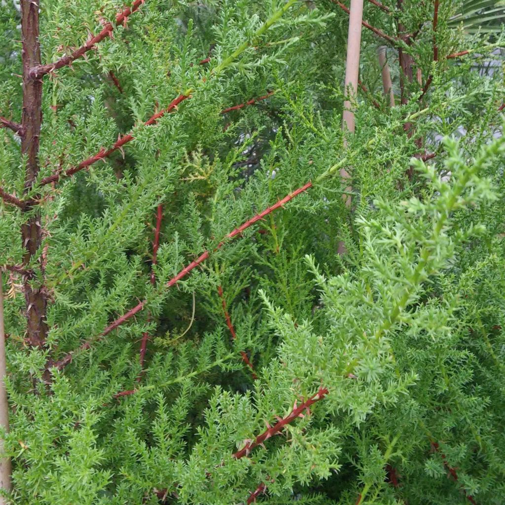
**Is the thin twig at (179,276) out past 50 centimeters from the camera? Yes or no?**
yes

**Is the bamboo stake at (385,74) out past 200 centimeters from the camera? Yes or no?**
no

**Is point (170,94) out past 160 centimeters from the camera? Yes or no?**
no

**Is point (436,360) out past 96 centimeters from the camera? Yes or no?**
no

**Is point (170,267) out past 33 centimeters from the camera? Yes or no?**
yes

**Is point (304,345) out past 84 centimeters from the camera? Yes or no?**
no

